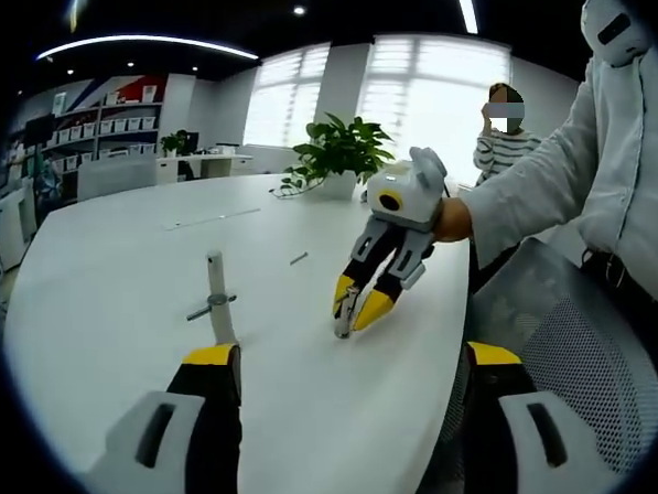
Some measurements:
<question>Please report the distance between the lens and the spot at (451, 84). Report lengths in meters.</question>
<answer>It's about 1.802 m away.</answer>
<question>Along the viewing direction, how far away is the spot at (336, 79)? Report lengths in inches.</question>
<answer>The camera is 100.3 in from the spot at (336, 79).</answer>
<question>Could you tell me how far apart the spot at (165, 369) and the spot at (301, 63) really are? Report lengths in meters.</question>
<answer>They're about 4.078 m apart.</answer>
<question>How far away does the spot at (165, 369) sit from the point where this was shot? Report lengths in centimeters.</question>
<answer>That's 15.6 cm.</answer>
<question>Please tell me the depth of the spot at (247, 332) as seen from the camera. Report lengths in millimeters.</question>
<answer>Roughly 231 mm from the viewpoint.</answer>
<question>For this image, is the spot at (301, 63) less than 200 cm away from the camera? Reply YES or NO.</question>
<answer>NO.</answer>
